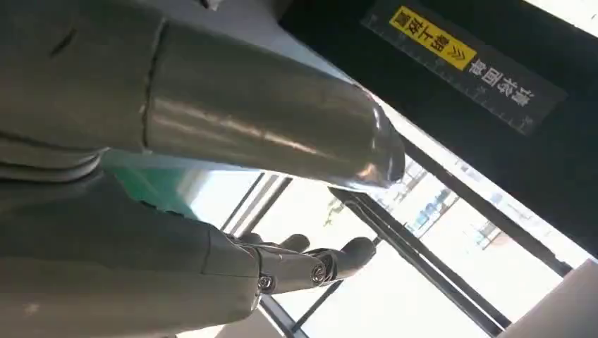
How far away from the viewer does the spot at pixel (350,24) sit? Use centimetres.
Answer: 34.1
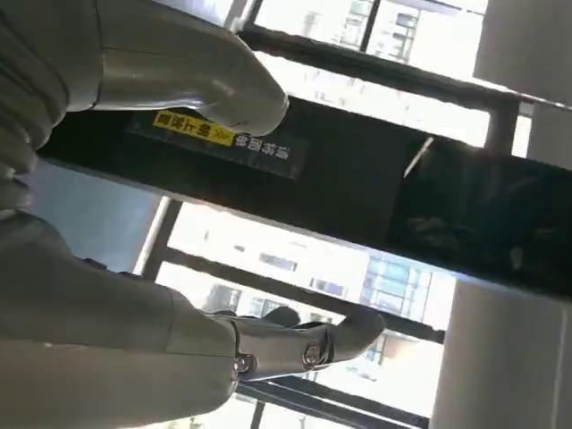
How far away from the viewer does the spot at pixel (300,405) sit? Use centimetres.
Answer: 231.8
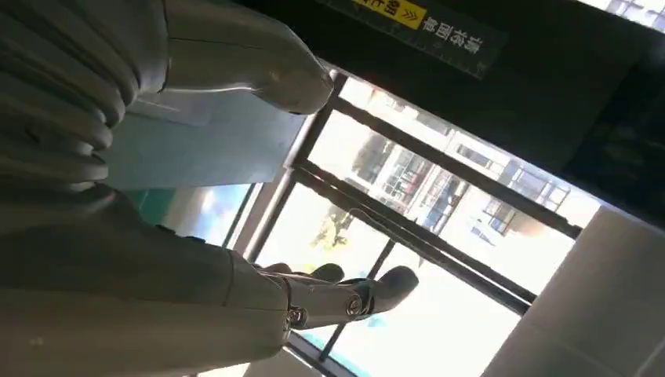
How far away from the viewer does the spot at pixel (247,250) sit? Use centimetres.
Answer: 249.1
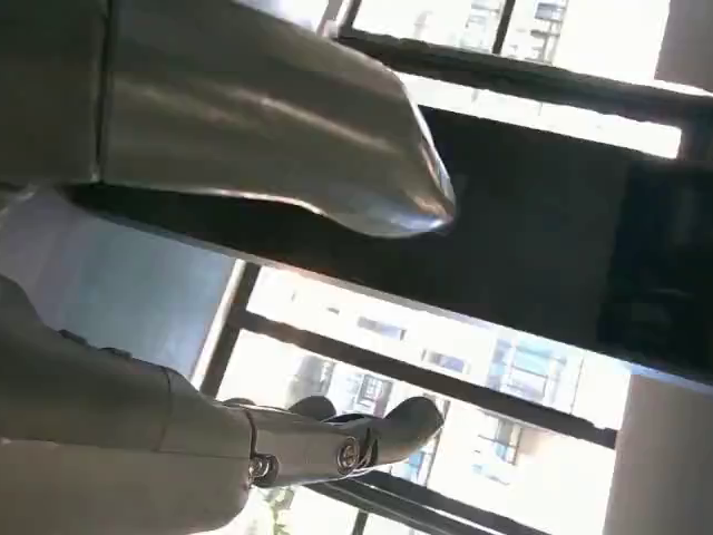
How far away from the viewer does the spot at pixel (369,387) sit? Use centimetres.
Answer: 250.1
